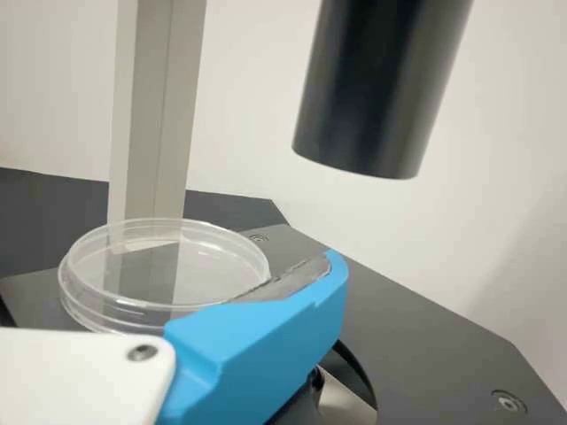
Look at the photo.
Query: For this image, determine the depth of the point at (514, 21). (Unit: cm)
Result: 35.1 centimetres.
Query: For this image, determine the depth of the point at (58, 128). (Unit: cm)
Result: 61.3 centimetres.
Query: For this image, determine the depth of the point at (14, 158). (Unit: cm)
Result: 63.8 centimetres.
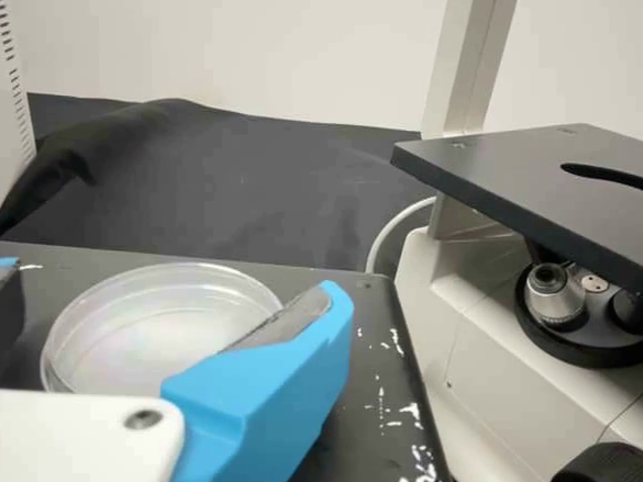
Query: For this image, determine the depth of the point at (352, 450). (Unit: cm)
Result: 15.4 centimetres.
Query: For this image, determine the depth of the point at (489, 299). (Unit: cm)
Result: 27.3 centimetres.
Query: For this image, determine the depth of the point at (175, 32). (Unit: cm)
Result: 95.3 centimetres.
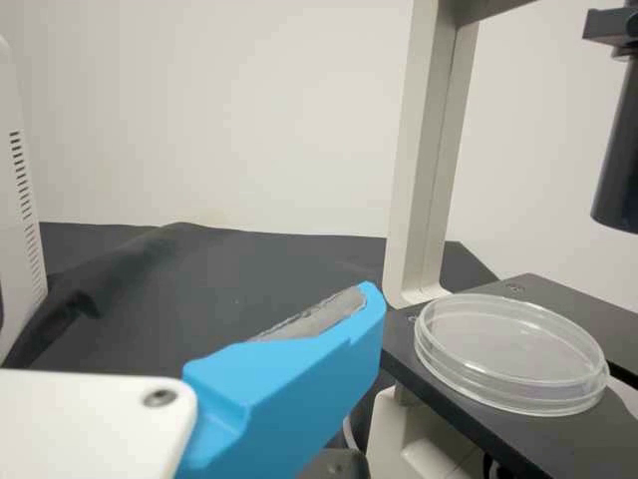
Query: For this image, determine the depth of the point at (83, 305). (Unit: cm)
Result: 60.4 centimetres.
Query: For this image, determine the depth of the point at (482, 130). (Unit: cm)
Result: 90.1 centimetres.
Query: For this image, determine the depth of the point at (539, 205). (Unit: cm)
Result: 93.6 centimetres.
